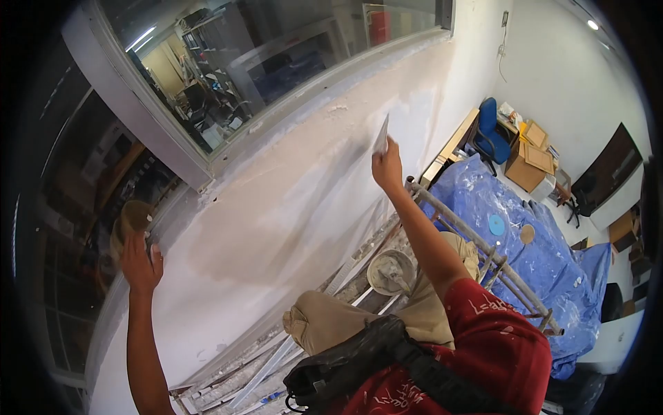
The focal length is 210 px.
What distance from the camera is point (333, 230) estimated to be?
0.88 metres

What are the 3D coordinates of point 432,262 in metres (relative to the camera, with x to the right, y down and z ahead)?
(0.206, 0.111, 0.405)

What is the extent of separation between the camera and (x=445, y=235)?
1.826ft

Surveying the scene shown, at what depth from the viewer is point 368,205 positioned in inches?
39.70

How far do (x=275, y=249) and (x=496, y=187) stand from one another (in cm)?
174.2

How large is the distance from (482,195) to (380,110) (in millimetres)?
1232

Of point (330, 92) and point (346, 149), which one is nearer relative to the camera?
point (330, 92)

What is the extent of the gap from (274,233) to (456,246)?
1.697 feet

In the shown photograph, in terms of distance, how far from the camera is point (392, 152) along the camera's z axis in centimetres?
48.2

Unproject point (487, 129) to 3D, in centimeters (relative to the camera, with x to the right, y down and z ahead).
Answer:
(213.8, -110.8, 223.2)

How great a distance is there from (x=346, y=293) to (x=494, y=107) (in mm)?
3369

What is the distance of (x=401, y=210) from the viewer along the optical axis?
0.46 meters

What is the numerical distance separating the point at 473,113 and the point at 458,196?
1.50 meters

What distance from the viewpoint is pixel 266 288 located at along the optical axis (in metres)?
0.77

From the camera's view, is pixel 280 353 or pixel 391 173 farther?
pixel 280 353

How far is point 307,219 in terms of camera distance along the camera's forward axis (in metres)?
0.66

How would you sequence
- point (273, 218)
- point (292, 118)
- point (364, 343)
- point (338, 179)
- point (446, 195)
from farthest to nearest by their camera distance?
point (446, 195) → point (338, 179) → point (273, 218) → point (292, 118) → point (364, 343)

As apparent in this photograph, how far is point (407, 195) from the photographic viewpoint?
0.46 m

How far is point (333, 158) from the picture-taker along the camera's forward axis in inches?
22.16

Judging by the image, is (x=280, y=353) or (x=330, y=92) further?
(x=280, y=353)

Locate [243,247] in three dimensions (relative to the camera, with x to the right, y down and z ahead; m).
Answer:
(-0.237, 0.100, 0.520)

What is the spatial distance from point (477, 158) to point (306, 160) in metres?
1.66

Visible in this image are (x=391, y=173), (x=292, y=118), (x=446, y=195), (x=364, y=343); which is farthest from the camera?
(x=446, y=195)
